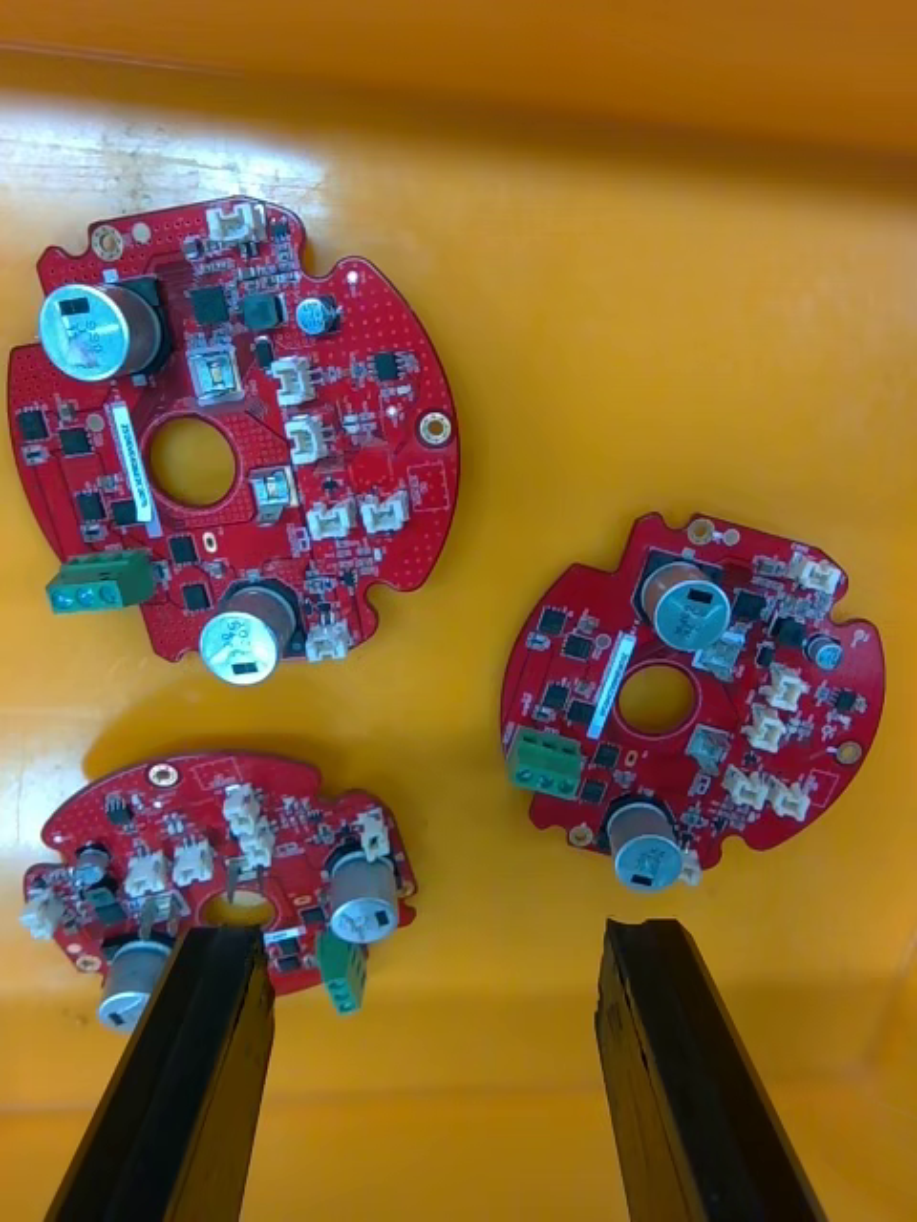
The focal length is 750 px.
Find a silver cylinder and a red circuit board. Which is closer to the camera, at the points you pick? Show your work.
Silver cylinder: at (85, 333), depth ≈ 12.8 cm
Red circuit board: at (835, 722), depth ≈ 18.1 cm
Depths: 12.8 < 18.1
Closer: silver cylinder
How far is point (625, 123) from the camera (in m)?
0.139
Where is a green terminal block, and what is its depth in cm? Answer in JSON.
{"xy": [100, 579], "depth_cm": 14.8}
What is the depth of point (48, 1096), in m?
0.219
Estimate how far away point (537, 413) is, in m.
0.163
